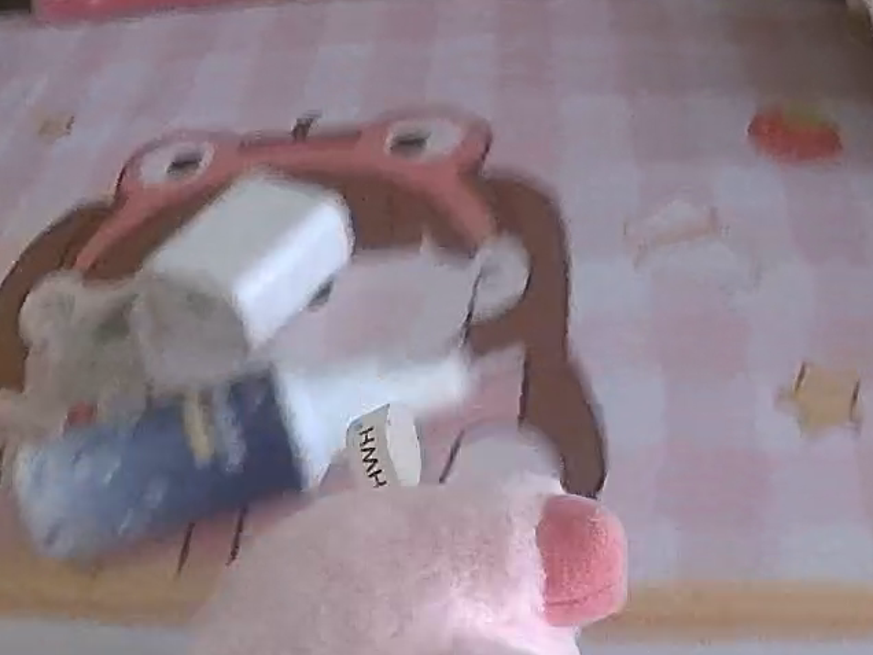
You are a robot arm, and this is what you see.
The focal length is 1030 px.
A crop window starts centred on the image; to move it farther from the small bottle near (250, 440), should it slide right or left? right
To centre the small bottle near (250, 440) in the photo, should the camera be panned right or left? left
